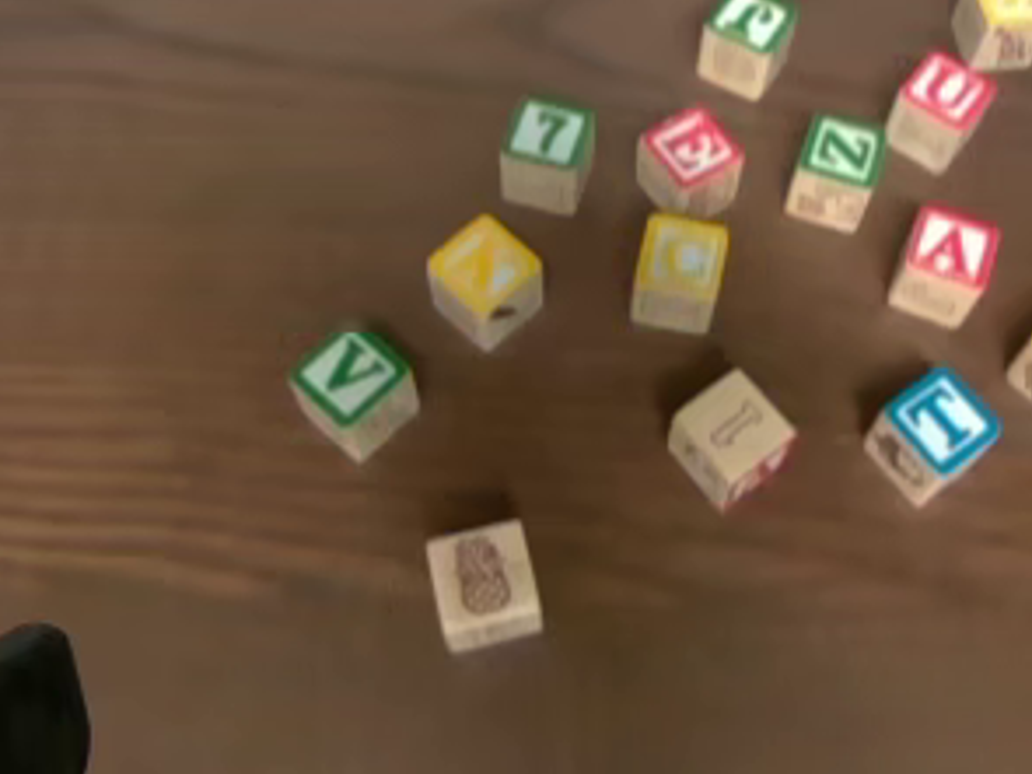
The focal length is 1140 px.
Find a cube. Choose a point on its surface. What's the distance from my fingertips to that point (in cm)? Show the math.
Where the fingertips would meet: at (607, 694), depth ~ 9.5 cm
Cube: at (484, 271), depth ~ 40.2 cm
Forward = object depth - fingertip depth = 40.2 - 9.5 = 30.7 cm
Right of the fingertips ~ -4.7 cm
Down from the fingertips ~ -4.1 cm
Distance = sqrt(forward**2 + right**2 + down**2) = sqrt(30.7**2 + (-4.7)**2 + (-4.1)**2) = 31.3 cm
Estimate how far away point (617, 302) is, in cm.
43.3
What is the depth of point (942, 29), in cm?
50.8
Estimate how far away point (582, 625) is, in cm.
37.4
